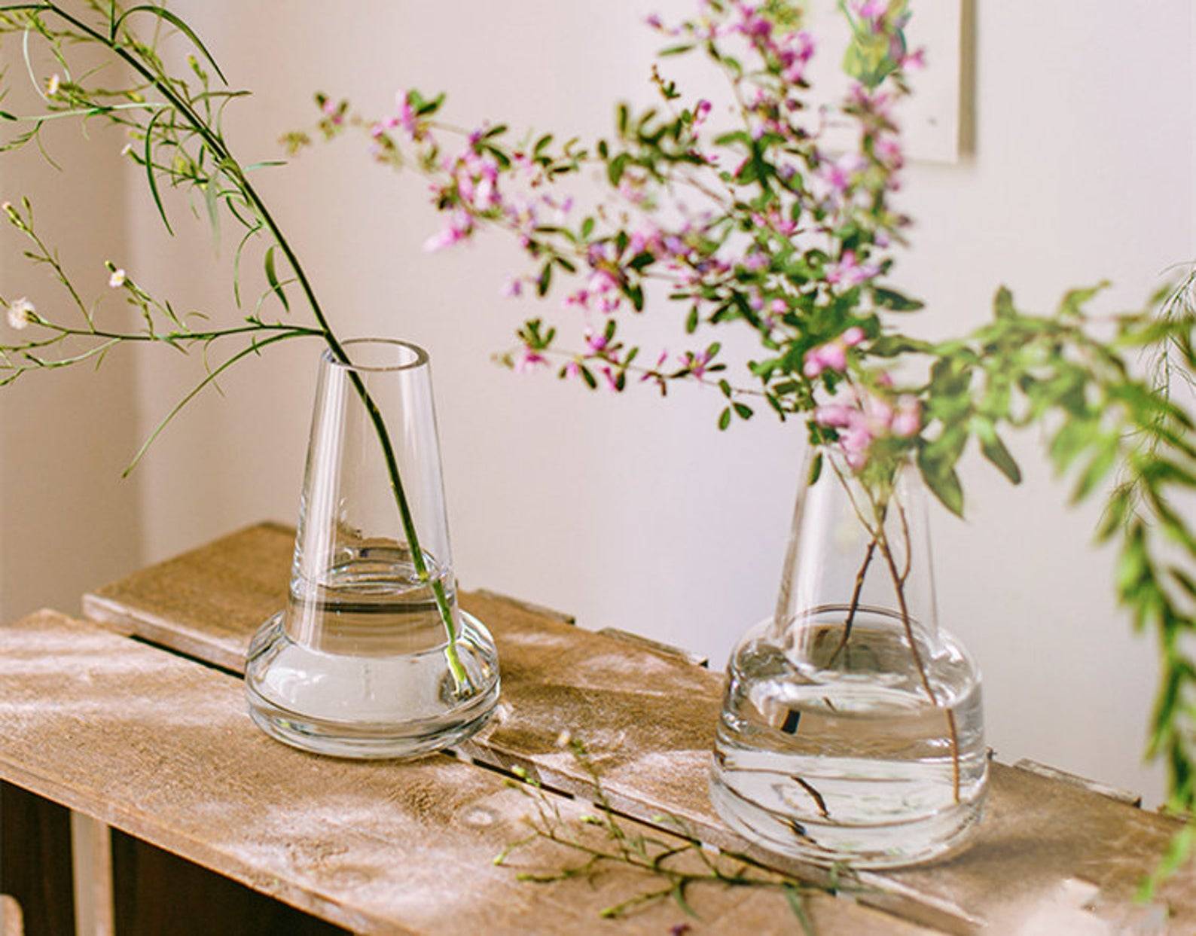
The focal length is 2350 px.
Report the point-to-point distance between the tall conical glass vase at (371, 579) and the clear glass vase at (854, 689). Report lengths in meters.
0.27 m

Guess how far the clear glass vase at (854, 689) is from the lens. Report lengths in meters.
1.17 m

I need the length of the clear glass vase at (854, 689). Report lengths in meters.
0.20 m

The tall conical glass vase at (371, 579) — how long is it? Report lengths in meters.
0.22 m

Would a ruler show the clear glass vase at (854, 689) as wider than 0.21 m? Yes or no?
no

